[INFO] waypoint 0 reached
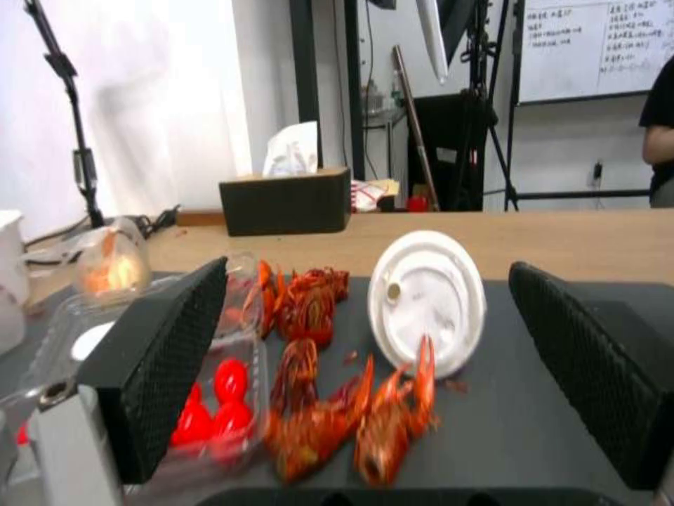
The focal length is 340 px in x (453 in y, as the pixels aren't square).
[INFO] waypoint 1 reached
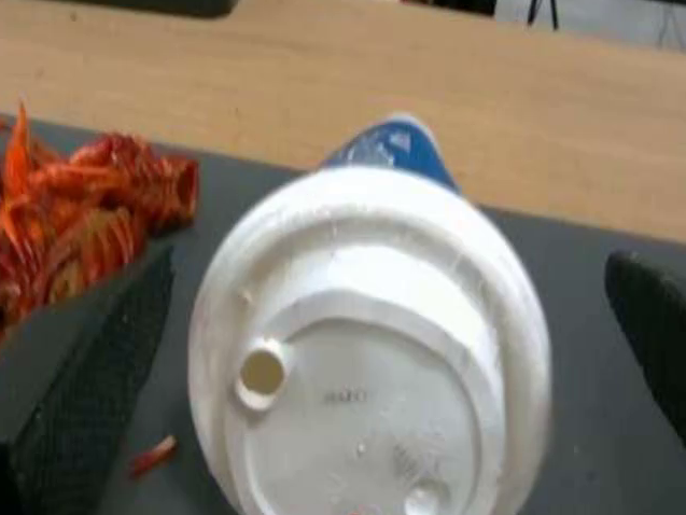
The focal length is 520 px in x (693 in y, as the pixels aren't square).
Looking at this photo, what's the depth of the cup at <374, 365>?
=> Approximately 10.9 centimetres.
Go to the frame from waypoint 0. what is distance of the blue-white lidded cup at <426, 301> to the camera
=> 25.8 centimetres or so.
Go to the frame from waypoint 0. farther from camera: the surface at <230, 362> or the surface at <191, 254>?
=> The surface at <191, 254>, by depth.
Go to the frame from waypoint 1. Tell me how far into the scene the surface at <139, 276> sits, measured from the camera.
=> 10.6 centimetres from the camera.
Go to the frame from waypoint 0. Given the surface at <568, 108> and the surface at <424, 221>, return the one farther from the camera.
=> The surface at <568, 108>, I'd say.
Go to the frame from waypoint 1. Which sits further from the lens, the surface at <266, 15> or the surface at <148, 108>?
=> The surface at <266, 15>.
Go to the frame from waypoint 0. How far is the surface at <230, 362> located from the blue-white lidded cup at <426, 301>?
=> Roughly 16.1 centimetres in a straight line.
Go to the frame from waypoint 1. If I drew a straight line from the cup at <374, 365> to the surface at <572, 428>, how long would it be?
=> Looks like 11.7 centimetres.
